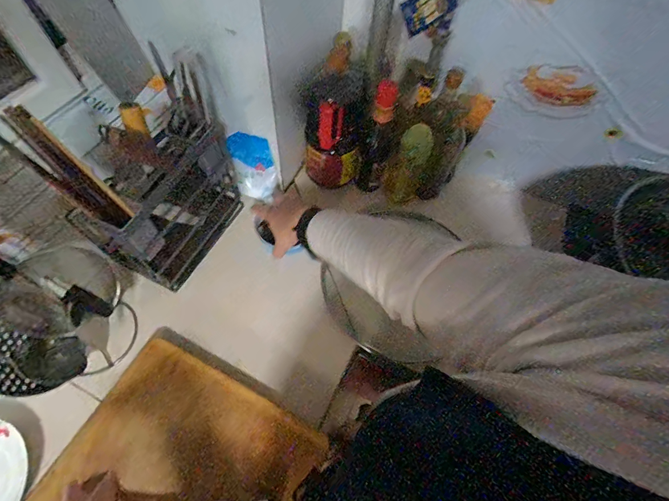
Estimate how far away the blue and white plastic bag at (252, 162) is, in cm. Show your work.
Opposite edges: (242, 131), (262, 201)
Real size ≈ 15.0 cm
Size in the image = sqrt((262 - 242)^2 + (201 - 131)^2) = 73 px
Focal length ≈ 340 px
Depth = focal length * real size / size in the image = 340 * 15.0 / 73 = 69.9 cm
